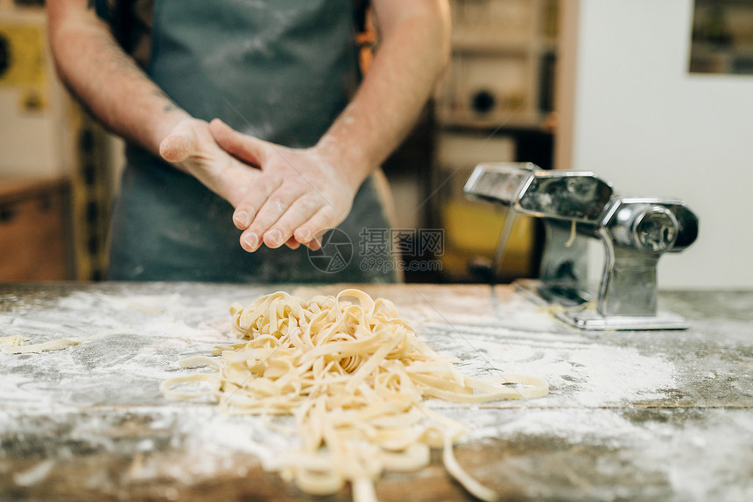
### Please compute the straight-line distance between the spot at x=98, y=34 and the pasta machine roller @ x=581, y=226. (Unit: mm) Answer in JSON.
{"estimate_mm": 567}

### Estimate how far from the lens the pasta machine roller is. (Unit: mm) Answer in JSON.
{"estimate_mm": 751}

### Measure the straight-line distance from the spot at x=143, y=223 to the spot at x=320, y=66. (Unit: mm) Answer in JSON.
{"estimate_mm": 279}

### Judge whether the spot at x=143, y=223 lies more than 550 mm away from the camera. Answer in JSON.
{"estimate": true}

